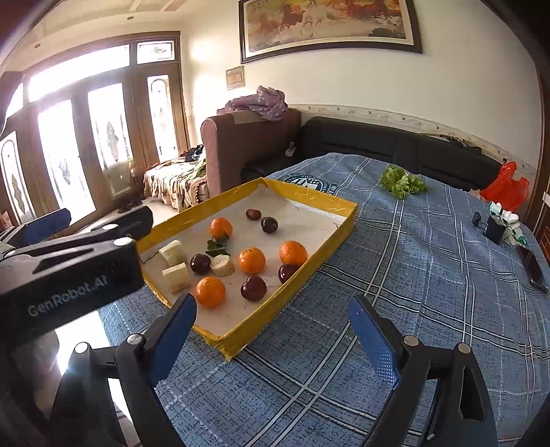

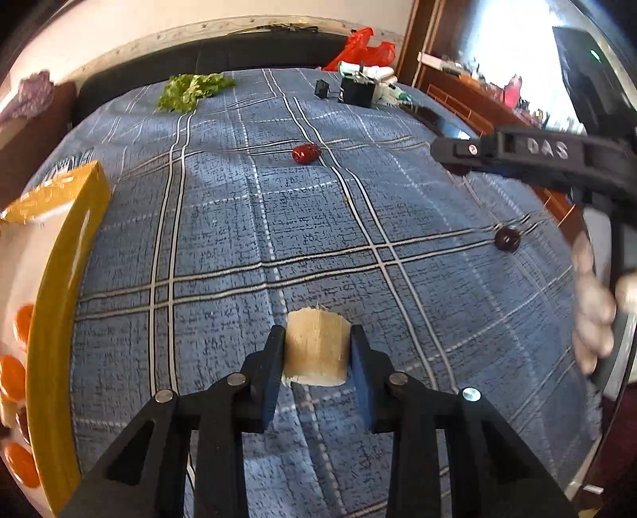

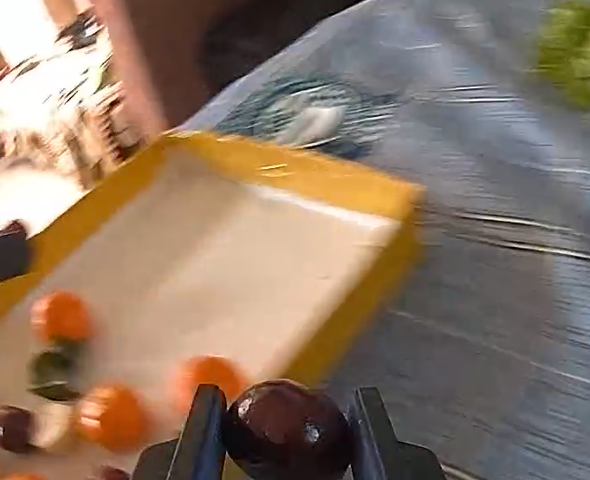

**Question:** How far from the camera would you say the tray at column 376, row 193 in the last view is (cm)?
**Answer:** 31.7 cm

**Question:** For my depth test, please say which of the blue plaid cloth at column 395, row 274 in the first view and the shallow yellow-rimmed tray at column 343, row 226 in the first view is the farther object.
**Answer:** the shallow yellow-rimmed tray

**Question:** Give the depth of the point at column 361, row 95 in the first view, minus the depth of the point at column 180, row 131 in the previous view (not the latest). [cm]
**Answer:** 113.0 cm

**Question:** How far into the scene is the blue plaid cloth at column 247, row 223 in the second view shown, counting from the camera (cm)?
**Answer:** 16.9 cm

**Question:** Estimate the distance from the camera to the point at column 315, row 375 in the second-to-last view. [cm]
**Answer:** 9.4 cm

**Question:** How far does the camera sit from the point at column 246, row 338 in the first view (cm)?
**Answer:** 18.1 cm

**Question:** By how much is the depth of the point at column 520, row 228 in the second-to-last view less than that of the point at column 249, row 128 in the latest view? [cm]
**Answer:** 24.9 cm

